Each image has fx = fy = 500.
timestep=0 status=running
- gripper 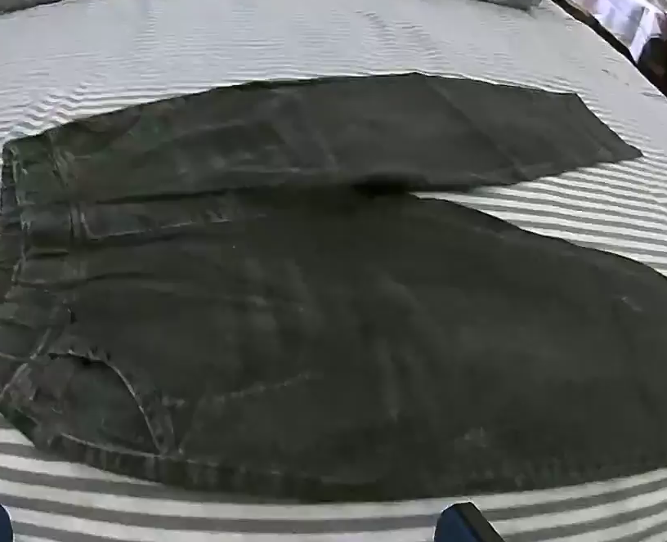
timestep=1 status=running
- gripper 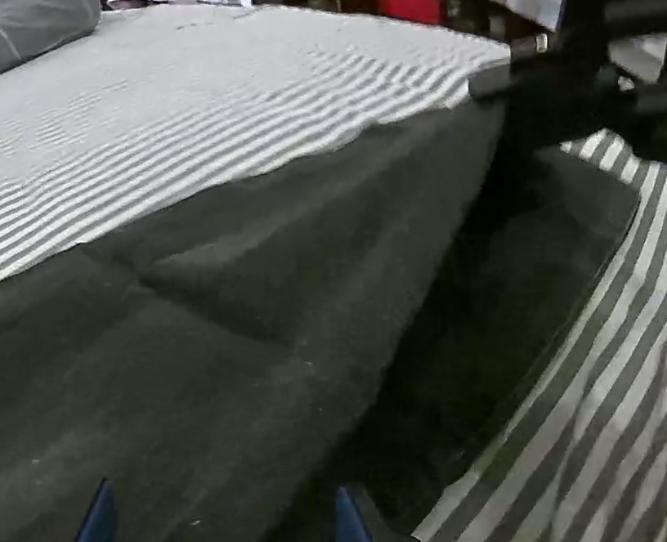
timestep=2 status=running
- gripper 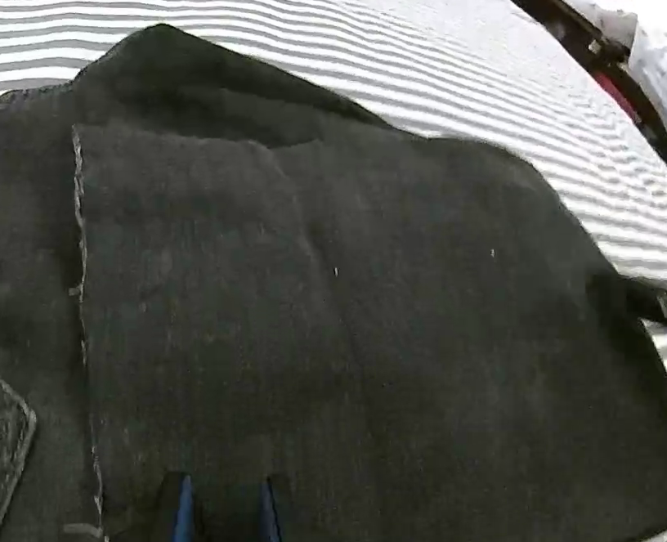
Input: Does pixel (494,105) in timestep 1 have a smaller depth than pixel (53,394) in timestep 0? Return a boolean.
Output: true
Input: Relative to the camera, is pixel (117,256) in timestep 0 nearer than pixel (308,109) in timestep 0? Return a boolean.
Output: true
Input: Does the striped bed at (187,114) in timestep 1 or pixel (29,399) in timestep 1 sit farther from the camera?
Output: the striped bed at (187,114) in timestep 1
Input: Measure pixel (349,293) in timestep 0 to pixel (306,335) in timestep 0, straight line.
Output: about 2.0 inches
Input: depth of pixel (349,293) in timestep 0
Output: about 14.4 inches
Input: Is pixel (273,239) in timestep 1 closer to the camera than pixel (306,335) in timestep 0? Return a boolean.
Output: true
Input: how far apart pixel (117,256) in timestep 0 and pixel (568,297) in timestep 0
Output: about 14.5 inches
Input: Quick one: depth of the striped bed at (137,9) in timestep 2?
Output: about 10.0 inches
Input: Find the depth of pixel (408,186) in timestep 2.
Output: about 8.0 inches
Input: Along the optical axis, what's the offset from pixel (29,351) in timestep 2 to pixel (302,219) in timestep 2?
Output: about 2.3 inches
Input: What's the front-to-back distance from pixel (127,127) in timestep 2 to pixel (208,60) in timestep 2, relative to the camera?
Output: about 1.6 inches
